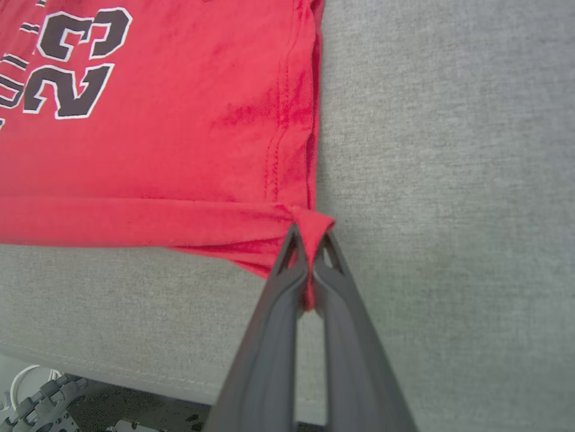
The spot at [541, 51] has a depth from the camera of 121mm.
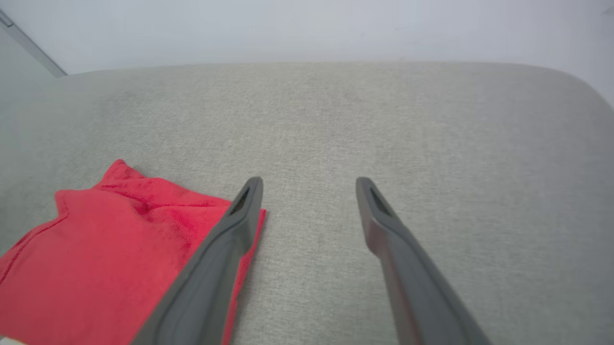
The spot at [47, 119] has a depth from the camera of 390mm.
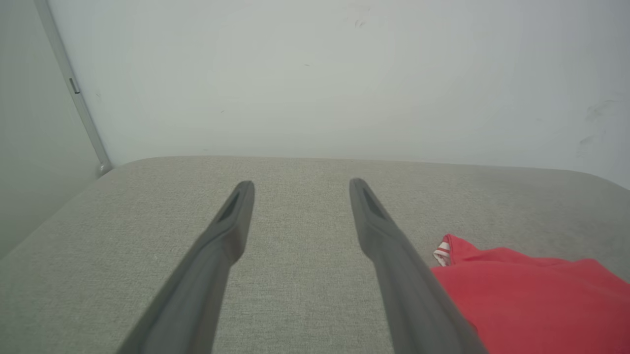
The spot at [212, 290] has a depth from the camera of 64mm.
